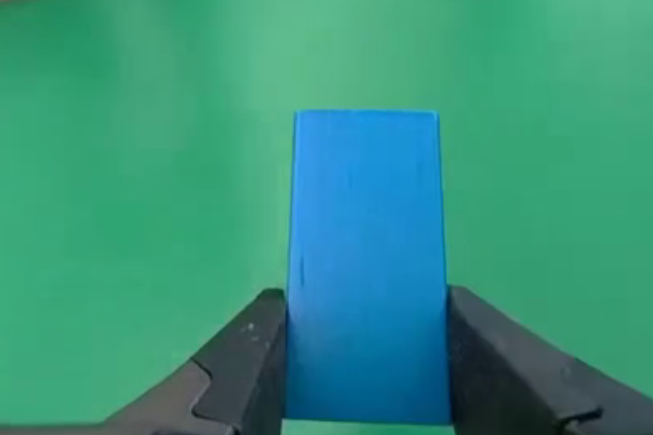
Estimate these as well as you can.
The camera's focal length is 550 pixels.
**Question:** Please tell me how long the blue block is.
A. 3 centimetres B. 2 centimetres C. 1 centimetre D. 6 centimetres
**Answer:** D

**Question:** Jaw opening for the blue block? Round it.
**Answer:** 3 centimetres.

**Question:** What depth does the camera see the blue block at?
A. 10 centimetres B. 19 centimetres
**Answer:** A

